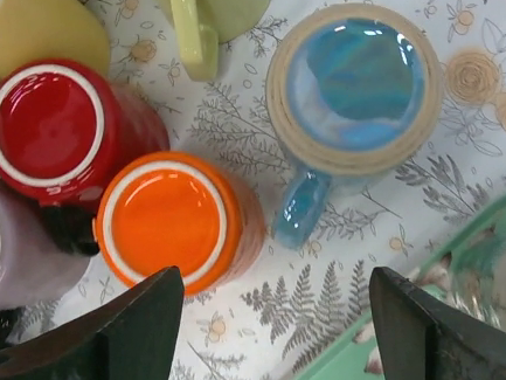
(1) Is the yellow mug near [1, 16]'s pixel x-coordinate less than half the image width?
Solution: yes
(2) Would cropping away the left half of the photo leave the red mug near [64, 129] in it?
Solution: no
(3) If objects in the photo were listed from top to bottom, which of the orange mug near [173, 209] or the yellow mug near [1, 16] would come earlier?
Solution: the yellow mug
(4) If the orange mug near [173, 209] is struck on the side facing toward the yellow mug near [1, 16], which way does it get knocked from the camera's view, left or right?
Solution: right
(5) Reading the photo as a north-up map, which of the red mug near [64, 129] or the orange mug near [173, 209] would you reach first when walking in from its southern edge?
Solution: the orange mug
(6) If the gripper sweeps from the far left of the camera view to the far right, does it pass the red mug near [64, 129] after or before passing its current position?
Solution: before
